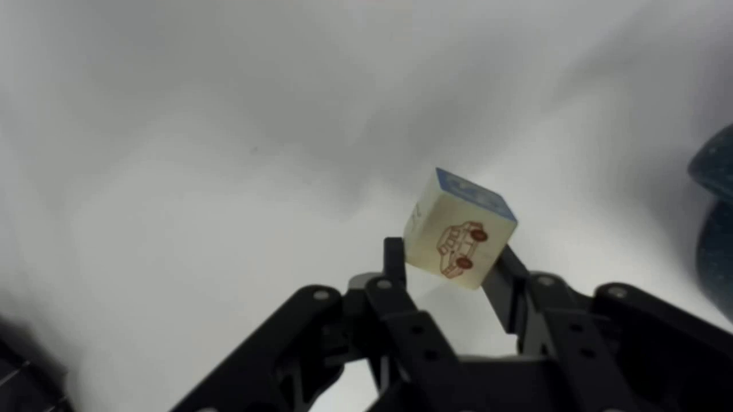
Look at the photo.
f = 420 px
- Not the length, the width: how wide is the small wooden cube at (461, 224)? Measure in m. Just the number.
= 0.036
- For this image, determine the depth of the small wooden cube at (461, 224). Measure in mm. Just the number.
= 148
